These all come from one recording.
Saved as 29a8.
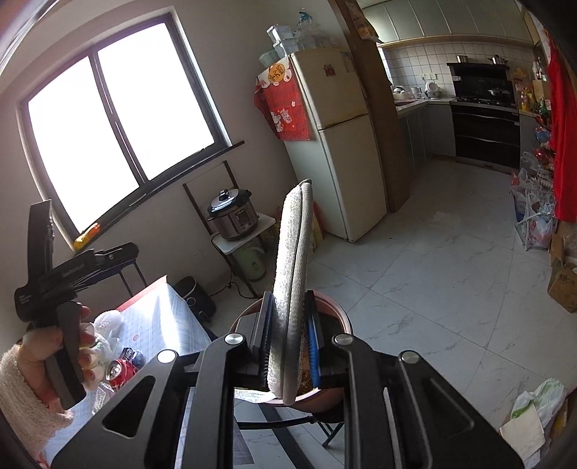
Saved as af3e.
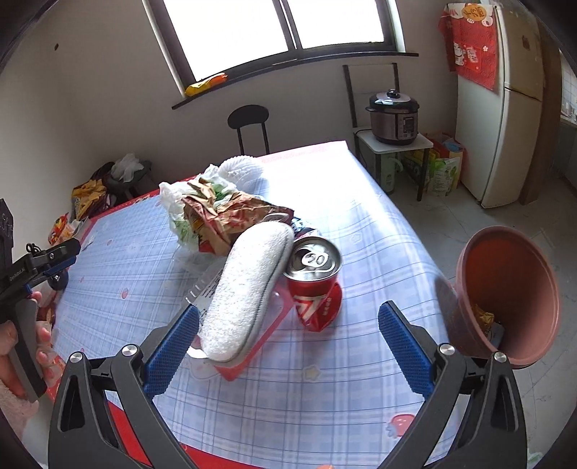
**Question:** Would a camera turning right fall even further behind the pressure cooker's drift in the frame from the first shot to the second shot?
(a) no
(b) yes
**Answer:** a

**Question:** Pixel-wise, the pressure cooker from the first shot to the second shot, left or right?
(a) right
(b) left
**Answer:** a

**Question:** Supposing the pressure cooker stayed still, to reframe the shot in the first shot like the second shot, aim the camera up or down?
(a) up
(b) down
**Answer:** b

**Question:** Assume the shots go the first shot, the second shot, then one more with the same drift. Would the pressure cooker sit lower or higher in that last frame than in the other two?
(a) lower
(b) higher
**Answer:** b

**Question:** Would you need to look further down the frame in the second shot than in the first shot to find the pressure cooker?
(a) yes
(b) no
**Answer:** b

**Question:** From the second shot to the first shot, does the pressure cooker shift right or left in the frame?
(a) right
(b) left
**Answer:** b

